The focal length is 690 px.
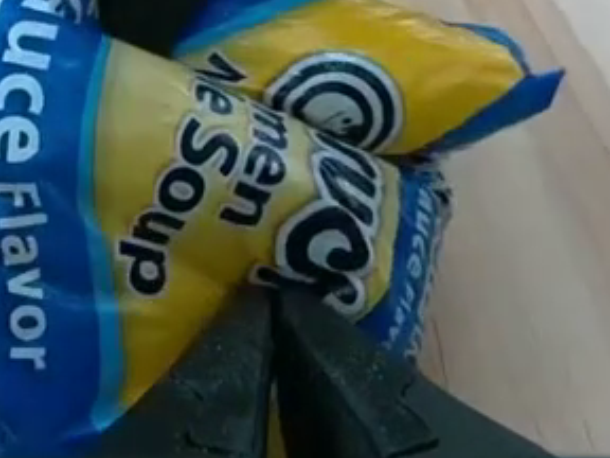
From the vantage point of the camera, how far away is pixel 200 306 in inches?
3.85

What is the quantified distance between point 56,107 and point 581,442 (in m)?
0.10

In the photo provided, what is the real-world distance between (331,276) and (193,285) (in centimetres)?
2.0

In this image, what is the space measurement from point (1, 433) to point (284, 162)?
0.06 m

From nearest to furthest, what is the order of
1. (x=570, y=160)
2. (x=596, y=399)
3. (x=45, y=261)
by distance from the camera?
(x=45, y=261)
(x=596, y=399)
(x=570, y=160)

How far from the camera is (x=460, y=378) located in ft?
0.43

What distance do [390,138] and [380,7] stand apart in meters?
0.02

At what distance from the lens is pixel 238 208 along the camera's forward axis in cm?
9.6

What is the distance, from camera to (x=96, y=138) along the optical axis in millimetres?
89

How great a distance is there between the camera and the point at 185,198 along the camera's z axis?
0.09 meters

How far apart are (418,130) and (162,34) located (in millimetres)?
43

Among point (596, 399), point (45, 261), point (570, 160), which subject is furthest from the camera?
point (570, 160)

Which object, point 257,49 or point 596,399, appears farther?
point 596,399

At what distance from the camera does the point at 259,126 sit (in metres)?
0.10

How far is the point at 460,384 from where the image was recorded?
12.9cm

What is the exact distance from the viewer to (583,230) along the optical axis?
15.3cm

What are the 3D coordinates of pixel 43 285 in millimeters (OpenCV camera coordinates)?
(-36, 8, 90)

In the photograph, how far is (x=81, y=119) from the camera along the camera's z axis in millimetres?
89

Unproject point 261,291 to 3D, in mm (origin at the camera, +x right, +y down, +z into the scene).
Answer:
(-7, 9, 104)

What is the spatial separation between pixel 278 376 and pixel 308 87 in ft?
0.14

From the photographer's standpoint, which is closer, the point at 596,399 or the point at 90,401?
the point at 90,401

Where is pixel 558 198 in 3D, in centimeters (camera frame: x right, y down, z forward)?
(5.4, -0.7, 15.9)

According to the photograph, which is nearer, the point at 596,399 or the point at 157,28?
the point at 157,28
